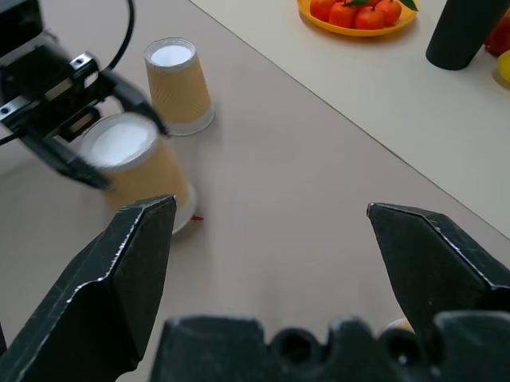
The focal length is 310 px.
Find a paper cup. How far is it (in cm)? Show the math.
Location: (177, 85)
Edge pixels: (162, 39), (192, 134)
Size in pixels = sqrt((192 - 162)^2 + (134 - 39)^2) = 100 px
Physical size ≈ 10.5 cm
Depth = focal length * physical size / size in pixels = 310 * 10.5 / 100 = 32.5 cm
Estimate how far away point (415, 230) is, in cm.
7.6
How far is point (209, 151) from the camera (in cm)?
37.1
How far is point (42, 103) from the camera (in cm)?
21.6
